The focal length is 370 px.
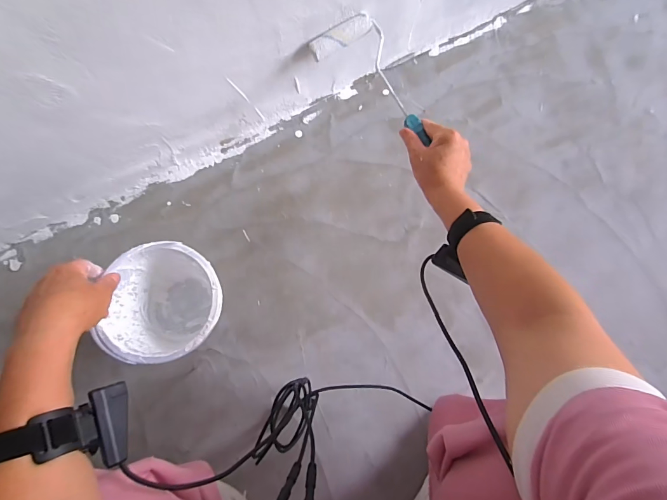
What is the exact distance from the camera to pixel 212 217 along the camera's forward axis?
0.70 m

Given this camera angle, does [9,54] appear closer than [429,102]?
Yes

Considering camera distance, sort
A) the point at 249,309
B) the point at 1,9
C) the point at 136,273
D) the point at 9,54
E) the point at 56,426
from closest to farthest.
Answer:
the point at 56,426
the point at 1,9
the point at 9,54
the point at 136,273
the point at 249,309

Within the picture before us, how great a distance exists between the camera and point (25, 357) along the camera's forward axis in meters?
0.30

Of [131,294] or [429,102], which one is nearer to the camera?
[131,294]

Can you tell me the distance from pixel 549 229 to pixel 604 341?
467mm

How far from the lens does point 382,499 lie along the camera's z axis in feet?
2.06

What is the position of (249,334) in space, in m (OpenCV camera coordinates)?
(-0.152, 0.154, 0.667)

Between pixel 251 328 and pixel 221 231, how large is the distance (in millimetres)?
190

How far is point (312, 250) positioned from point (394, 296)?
0.573 feet

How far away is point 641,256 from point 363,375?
1.851ft

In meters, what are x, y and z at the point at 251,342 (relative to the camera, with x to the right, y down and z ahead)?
(-0.148, 0.167, 0.665)

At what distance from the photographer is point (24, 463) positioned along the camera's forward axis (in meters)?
0.27

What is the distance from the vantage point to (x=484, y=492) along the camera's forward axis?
29.7 cm

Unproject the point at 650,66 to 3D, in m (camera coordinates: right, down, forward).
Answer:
(0.633, -0.365, 0.732)

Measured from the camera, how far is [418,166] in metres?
0.50

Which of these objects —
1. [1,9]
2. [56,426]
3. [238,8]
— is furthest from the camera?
[238,8]

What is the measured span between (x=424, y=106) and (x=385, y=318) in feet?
1.37

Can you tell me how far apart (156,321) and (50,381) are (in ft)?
1.19

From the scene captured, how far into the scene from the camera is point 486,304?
0.38 meters

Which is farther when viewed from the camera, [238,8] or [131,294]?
[131,294]

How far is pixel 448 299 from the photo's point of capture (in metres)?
0.67

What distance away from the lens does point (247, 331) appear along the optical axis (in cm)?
66.8
